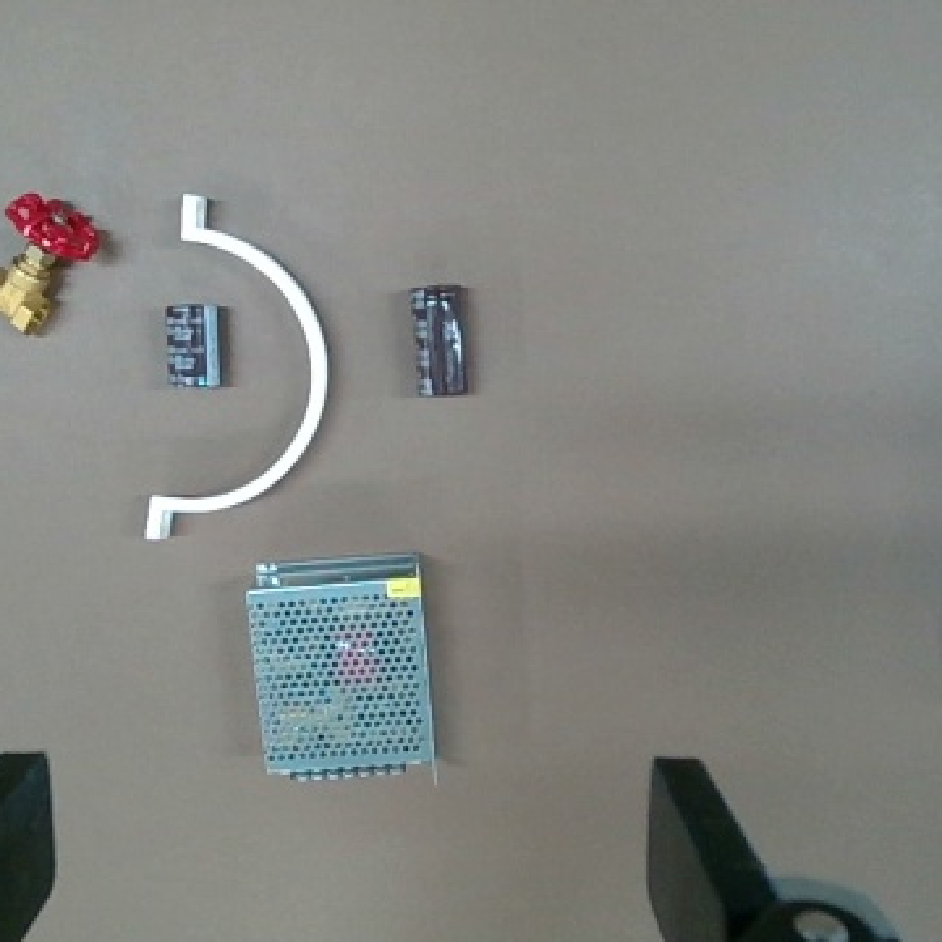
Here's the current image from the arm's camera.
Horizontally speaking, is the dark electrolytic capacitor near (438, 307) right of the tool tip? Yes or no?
yes

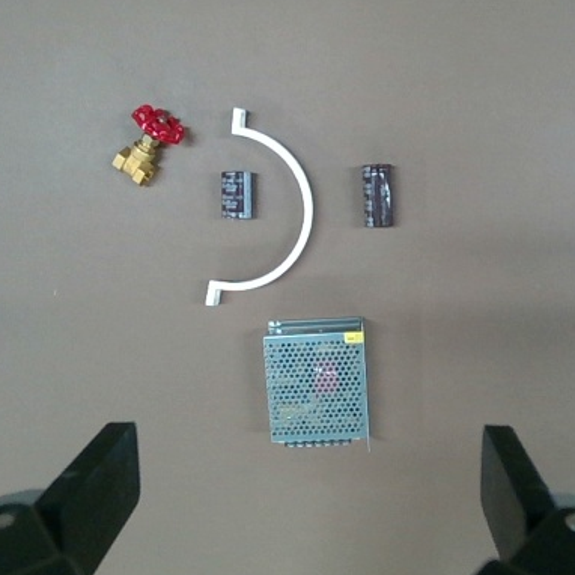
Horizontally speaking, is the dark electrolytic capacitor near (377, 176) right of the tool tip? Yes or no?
yes

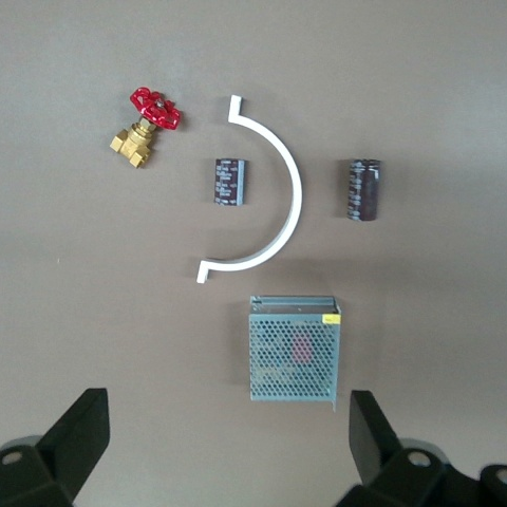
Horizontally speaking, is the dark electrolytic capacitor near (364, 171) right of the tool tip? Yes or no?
yes

